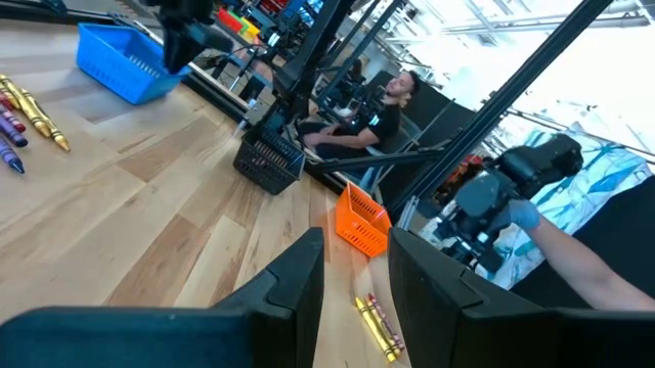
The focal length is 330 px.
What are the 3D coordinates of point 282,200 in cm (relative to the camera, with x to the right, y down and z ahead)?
(-8.1, 2.5, 56.8)

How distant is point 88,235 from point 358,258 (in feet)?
1.36

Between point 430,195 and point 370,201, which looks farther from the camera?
point 430,195

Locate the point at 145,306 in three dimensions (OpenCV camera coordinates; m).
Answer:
(-0.144, 0.094, 0.257)

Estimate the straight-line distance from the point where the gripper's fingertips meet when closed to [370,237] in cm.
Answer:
50.9

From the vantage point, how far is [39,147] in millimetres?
307

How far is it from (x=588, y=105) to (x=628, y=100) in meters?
0.26

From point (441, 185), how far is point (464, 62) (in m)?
3.76

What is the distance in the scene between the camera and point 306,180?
2.407ft

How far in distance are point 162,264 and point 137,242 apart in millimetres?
30

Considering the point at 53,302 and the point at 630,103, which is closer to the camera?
the point at 53,302

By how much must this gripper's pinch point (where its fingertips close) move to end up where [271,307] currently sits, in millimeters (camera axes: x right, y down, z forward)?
(-20, 2, -53)

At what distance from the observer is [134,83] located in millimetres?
457

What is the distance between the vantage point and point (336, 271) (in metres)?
0.50

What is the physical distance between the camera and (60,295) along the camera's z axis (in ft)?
0.73

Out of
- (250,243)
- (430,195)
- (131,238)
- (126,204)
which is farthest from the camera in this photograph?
(430,195)

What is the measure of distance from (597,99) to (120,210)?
12.220 ft

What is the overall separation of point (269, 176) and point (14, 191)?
319 millimetres

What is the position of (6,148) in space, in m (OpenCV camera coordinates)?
(-0.275, -0.032, 0.279)

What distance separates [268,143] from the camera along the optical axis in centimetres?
66.5

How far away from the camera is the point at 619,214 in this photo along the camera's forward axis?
24.08 inches

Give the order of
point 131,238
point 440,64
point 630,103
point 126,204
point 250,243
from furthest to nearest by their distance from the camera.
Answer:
point 440,64 > point 630,103 > point 250,243 > point 126,204 > point 131,238

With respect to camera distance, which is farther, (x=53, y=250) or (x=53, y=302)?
(x=53, y=250)

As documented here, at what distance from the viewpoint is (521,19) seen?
140.19 inches

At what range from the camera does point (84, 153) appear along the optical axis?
0.34 meters

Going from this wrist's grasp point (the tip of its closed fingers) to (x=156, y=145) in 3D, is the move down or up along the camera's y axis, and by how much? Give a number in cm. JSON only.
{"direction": "up", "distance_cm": 7.4}

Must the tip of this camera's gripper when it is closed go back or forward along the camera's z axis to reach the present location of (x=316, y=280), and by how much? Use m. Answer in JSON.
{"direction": "back", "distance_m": 0.031}
